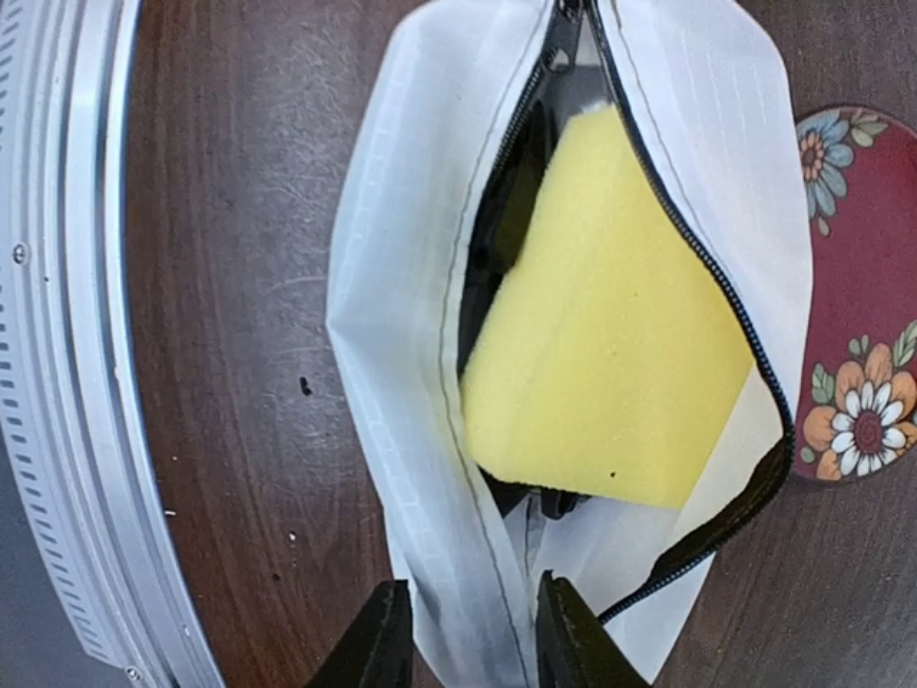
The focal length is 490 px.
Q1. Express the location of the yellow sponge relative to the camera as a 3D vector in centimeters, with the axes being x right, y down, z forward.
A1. (3.0, 0.5, 9.7)

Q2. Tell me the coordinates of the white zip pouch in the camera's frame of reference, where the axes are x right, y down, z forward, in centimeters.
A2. (4.8, -5.7, 8.5)

